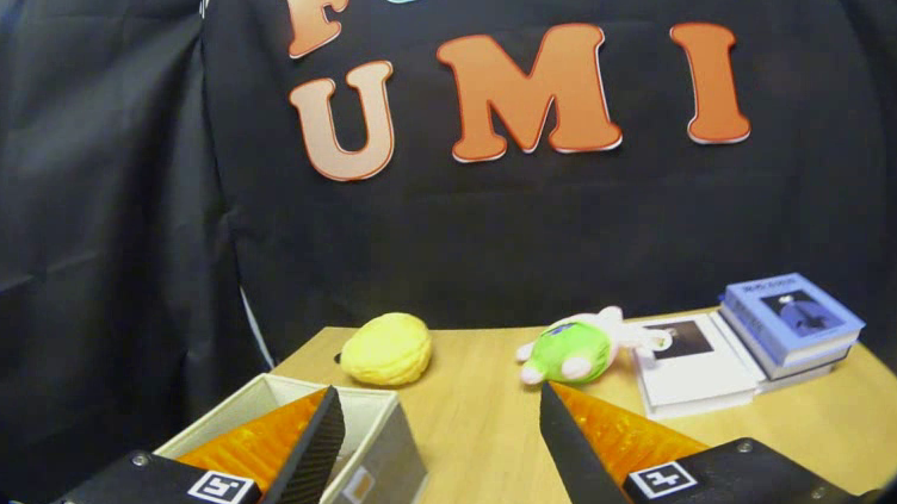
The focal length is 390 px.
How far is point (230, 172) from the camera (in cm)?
105.8
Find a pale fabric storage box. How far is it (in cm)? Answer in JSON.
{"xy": [377, 478], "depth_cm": 26.7}
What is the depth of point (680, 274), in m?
0.73
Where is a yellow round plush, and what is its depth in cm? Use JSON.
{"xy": [388, 349], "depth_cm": 60.3}
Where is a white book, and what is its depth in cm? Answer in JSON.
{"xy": [700, 377], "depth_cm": 40.5}
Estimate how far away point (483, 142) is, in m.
0.82
